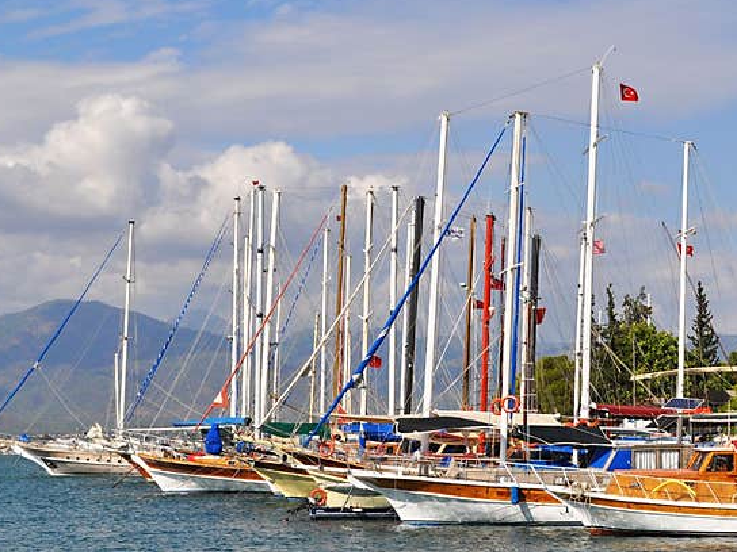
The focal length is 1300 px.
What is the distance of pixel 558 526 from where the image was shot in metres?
59.0

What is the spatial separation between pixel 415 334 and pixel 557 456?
1484cm

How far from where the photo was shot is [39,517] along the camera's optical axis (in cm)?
7907

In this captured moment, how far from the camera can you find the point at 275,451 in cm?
7773

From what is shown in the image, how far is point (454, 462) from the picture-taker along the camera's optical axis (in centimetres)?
6185

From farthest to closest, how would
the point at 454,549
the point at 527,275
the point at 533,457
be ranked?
1. the point at 527,275
2. the point at 533,457
3. the point at 454,549

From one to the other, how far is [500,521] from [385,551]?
30.6ft

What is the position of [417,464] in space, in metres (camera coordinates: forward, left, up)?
(61.21, -2.34, -8.94)

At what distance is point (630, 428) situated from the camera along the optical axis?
7640 cm

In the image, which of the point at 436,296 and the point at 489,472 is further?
the point at 436,296

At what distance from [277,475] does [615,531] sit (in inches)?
1126

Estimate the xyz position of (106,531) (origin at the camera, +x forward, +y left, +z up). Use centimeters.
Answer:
(6660, 1347, -1312)

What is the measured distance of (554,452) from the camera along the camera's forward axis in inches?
2507

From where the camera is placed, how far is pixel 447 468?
197 ft

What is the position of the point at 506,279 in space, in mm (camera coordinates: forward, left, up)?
(67333, -7121, -184)

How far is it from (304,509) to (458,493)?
1564 centimetres

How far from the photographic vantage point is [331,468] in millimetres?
74601

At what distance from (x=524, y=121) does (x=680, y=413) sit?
17.2 metres

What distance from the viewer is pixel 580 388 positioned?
7292cm

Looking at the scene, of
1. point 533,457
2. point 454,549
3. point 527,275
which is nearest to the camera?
point 454,549

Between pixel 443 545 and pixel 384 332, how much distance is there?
1582 cm

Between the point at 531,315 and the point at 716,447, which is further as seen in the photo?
the point at 531,315

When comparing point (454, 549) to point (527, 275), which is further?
point (527, 275)
